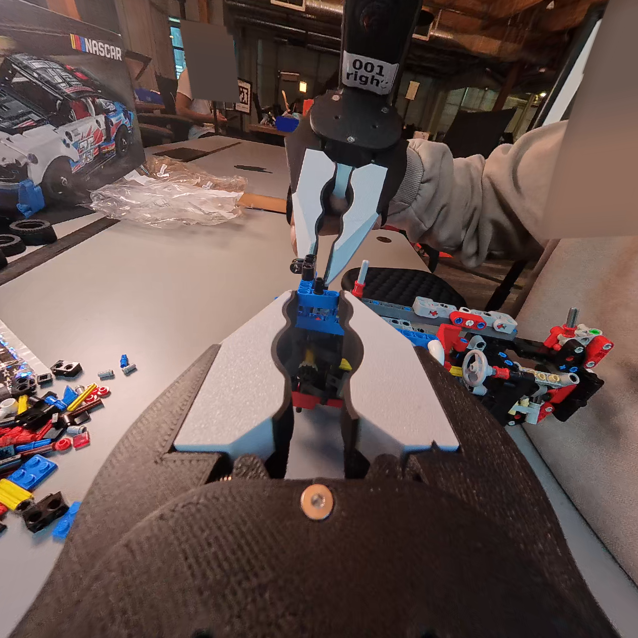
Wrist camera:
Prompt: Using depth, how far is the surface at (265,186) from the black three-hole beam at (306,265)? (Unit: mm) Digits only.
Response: 670

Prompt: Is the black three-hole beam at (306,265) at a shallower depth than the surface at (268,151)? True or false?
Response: True.

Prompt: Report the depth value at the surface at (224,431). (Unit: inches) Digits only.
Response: 2.6

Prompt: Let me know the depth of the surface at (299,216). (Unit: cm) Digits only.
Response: 19.0

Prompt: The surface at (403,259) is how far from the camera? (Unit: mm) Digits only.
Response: 545

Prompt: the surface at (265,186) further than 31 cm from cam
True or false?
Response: True.

